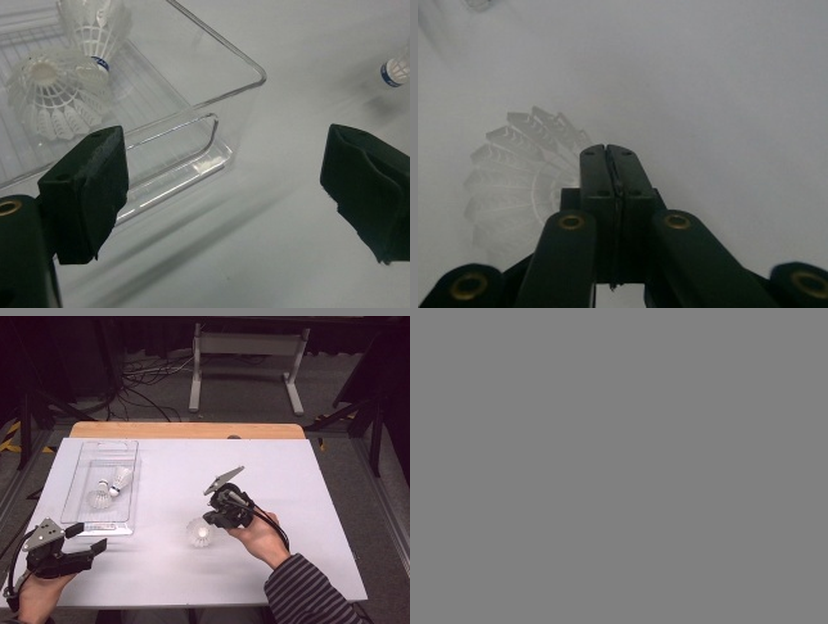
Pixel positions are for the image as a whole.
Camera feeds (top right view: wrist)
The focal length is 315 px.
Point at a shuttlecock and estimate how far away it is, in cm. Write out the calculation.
Position in the image: (512, 187)
Edge pixels: (474, 243), (561, 114)
Size in pixels = sqrt((561 - 474)^2 + (243 - 114)^2) = 156 px
Actual size ≈ 10.1 cm
Distance = focal length * actual size / size in pixels = 315 * 10.1 / 156 = 20.4 cm
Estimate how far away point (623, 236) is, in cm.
8.2
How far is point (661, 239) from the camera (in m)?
0.069
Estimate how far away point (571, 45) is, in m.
0.231
